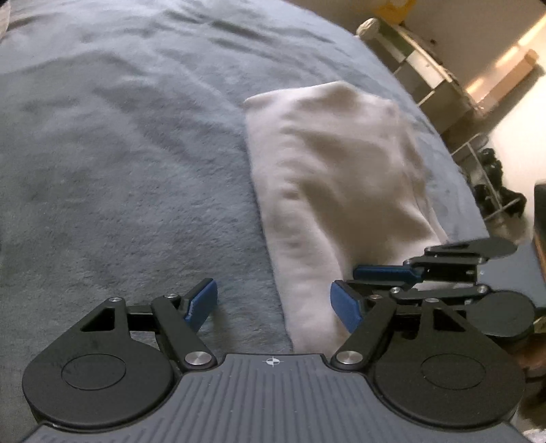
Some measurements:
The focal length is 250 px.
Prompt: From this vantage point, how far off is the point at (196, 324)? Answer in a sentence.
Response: The camera depth at the point at (196, 324) is 9.9 centimetres.

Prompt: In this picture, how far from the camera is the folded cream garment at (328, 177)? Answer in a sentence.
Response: Along the camera's viewing axis, the folded cream garment at (328, 177) is 19.5 centimetres out.

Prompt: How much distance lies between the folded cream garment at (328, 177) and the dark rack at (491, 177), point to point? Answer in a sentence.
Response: A string stretched from the folded cream garment at (328, 177) to the dark rack at (491, 177) would measure 144.2 centimetres.

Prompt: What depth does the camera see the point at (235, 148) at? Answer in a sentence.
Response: Relative to the camera, the point at (235, 148) sits at a depth of 22.0 centimetres.

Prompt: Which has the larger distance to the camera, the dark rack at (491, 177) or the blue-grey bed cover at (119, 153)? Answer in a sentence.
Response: Of the dark rack at (491, 177) and the blue-grey bed cover at (119, 153), the more remote from the camera is the dark rack.

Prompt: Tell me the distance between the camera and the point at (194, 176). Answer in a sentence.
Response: The point at (194, 176) has a depth from the camera of 18.9 centimetres.

